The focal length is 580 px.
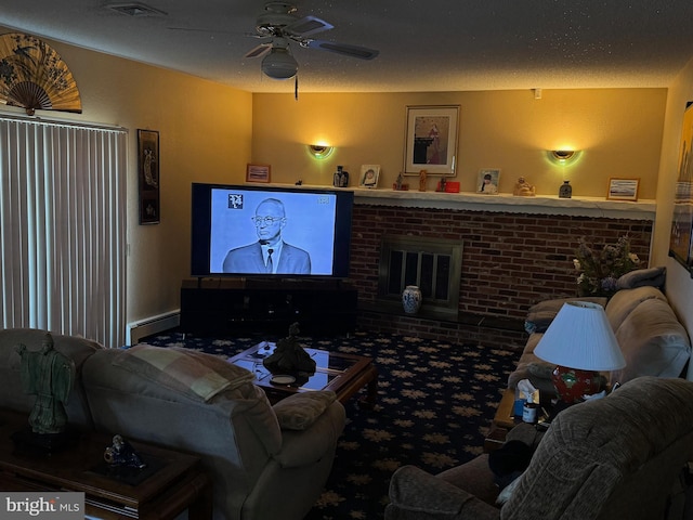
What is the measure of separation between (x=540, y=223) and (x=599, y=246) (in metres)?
0.58

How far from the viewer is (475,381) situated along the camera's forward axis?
4652 millimetres

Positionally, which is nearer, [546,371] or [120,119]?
[546,371]

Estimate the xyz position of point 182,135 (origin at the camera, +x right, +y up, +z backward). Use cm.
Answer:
(-163, 124, -580)

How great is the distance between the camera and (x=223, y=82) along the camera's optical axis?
619cm

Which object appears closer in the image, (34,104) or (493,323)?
(34,104)

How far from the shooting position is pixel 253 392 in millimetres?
1968

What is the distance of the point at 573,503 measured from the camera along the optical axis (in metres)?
1.42

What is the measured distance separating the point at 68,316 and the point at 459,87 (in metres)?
4.12

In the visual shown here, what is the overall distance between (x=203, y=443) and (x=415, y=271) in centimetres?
452

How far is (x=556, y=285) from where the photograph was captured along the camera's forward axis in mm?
5754

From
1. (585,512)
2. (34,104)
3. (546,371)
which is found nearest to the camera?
(585,512)

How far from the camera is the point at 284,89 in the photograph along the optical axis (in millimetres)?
6391

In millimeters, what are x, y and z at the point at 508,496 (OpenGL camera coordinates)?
(487, -712, -1751)

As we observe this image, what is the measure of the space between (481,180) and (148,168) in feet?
10.8

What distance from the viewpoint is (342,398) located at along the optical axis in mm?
3354

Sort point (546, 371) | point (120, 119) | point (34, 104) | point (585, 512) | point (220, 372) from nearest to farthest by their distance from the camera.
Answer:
point (585, 512) → point (220, 372) → point (546, 371) → point (34, 104) → point (120, 119)

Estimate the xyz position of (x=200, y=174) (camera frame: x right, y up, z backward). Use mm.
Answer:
(-1539, 898, -6152)

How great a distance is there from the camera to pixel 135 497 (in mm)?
1672

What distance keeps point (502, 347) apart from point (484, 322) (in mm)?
304

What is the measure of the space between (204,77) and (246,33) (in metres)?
2.27

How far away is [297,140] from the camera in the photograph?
6832 mm

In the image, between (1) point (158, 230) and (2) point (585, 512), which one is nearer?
(2) point (585, 512)
